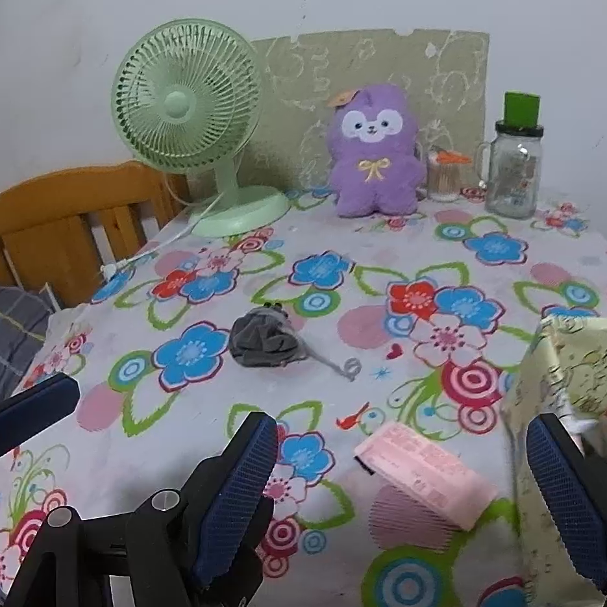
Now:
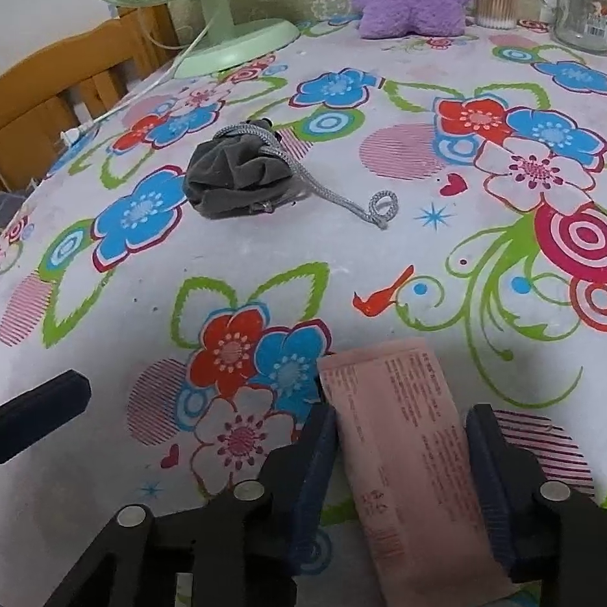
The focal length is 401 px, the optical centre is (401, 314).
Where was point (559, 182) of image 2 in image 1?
[461, 345]
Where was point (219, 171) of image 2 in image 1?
[254, 340]
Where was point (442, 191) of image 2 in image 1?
[387, 356]
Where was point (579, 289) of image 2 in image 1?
[463, 412]
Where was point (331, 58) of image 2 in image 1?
[316, 239]
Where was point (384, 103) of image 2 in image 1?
[353, 287]
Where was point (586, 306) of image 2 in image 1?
[467, 421]
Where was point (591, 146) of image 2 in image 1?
[491, 313]
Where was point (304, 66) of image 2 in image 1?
[296, 244]
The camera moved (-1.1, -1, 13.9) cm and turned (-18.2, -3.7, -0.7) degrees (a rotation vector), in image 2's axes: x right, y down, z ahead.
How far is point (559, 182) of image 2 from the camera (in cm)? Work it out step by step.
In image 1: (461, 345)
Lens distortion: too large to triangulate
Depth ≈ 20.1 cm
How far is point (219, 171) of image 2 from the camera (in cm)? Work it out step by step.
In image 1: (254, 340)
Lens distortion: too large to triangulate
Depth ≈ 17.2 cm
